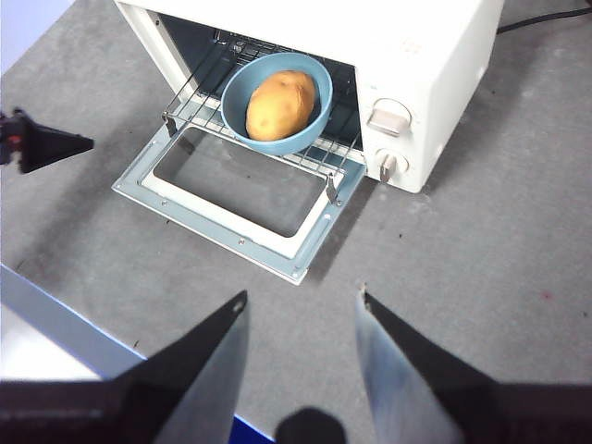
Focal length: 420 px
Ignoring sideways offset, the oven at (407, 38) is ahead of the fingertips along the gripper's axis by 25.7 centimeters.
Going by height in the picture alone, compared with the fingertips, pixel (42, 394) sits lower.
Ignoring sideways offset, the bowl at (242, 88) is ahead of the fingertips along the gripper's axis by 34.8 centimeters.
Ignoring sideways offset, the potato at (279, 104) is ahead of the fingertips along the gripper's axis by 29.7 centimeters.
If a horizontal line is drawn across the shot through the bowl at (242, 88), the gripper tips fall below it.
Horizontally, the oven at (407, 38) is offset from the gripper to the right.
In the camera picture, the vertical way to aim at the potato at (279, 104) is up.
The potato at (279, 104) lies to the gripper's left.
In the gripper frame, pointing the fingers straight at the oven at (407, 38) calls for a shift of 8.6 centimeters right and 8.7 centimeters up.
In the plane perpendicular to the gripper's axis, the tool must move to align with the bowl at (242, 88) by 6.3 centimeters left and 4.3 centimeters up.
